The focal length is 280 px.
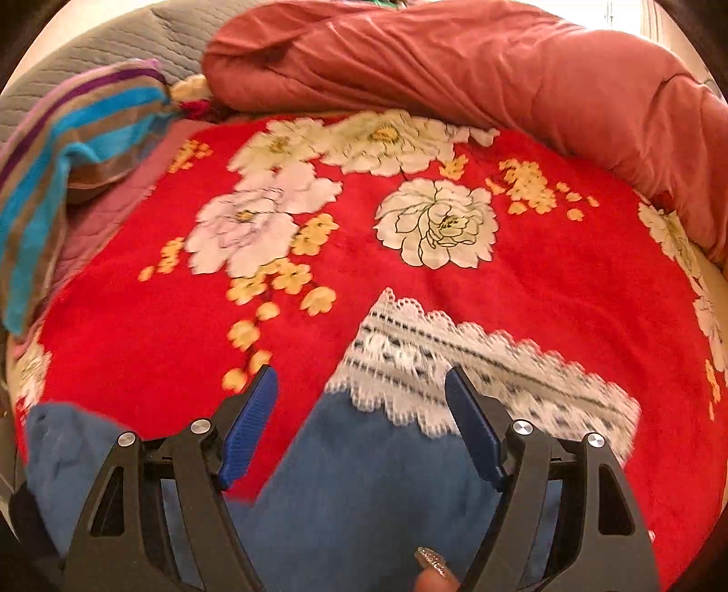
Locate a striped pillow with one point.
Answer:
(69, 151)

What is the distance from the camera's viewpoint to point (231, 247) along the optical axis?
23.1 centimetres

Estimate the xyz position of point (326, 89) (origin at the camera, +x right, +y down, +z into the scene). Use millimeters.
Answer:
(-59, -360, 374)

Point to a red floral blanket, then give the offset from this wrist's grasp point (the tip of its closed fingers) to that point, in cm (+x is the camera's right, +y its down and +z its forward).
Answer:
[547, 274], offset (14.3, -5.7, 5.2)

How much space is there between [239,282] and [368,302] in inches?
4.11

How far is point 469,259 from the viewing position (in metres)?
0.196

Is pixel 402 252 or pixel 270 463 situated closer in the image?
pixel 270 463

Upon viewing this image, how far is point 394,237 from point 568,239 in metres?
0.159

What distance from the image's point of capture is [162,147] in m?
0.397

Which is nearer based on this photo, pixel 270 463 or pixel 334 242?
pixel 270 463

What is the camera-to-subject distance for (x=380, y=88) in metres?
0.324

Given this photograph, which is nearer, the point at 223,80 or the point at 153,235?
the point at 153,235

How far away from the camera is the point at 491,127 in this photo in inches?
11.34

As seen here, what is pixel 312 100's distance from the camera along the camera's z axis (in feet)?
1.289

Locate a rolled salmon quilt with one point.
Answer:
(456, 69)

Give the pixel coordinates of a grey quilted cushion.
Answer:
(114, 42)

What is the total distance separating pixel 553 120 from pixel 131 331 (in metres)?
0.527

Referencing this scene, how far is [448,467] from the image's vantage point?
0.120m

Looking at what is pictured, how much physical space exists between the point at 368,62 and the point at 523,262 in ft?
1.173

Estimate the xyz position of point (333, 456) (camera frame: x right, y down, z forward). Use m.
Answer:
(-0.014, 0.077, 0.123)

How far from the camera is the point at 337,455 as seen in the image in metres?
0.124
